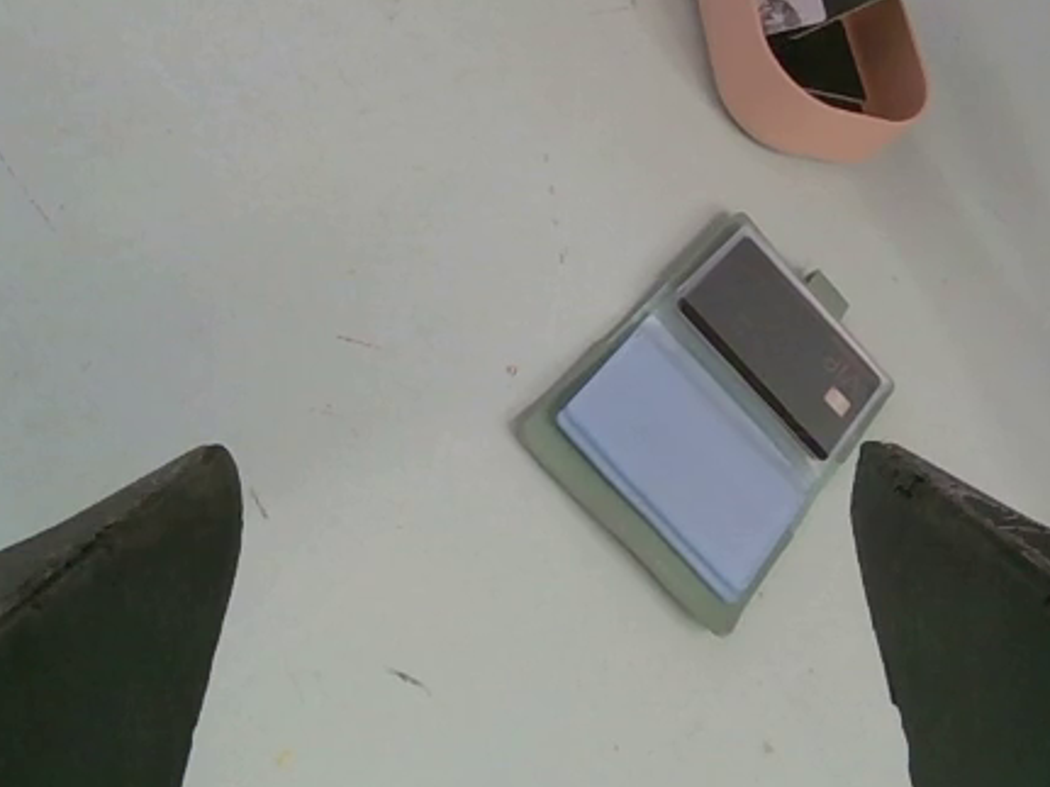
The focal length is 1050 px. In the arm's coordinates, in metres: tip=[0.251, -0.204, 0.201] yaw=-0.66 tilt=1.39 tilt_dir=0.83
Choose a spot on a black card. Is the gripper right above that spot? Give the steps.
Black card: at (746, 308)
Spot straight below the gripper: (265, 690)
Error right in the image ~ 0.172 m
Error up in the image ~ 0.162 m
Image right, in the arm's axes = (cos(yaw), sin(yaw)) = (cos(-0.66), sin(-0.66)) = (0.790, -0.613)
Image up, in the arm's axes = (-sin(yaw), cos(yaw)) = (0.613, 0.790)
Move = error right * image right + error up * image up = 0.172 * (0.790, -0.613) + 0.162 * (0.613, 0.790) = (0.235, 0.023) m
Target = tip + move = (0.251, -0.204) + (0.235, 0.023) = (0.486, -0.181) m
Distance to move = sqrt(0.235**2 + 0.023**2) = 0.236 m
Lined up (within 0.02 m)? 0.236 >= 0.02, so no
